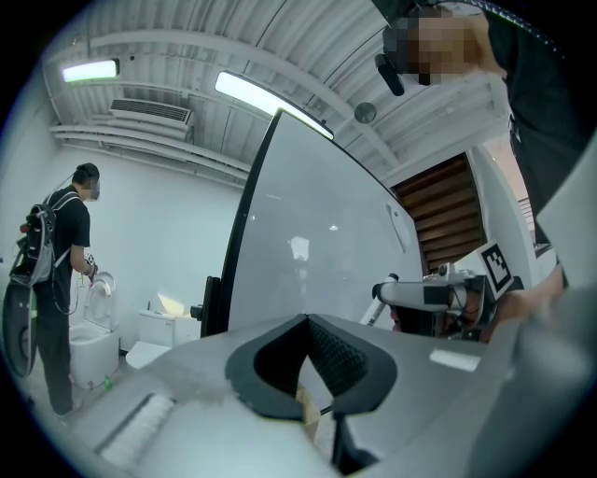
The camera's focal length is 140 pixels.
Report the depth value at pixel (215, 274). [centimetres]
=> 163.6
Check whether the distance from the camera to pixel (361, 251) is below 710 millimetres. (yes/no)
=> yes
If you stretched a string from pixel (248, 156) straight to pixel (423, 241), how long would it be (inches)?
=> 139.2
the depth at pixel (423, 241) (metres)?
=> 2.334
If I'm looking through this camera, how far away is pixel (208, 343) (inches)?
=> 2.4
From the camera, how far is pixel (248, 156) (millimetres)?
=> 1847
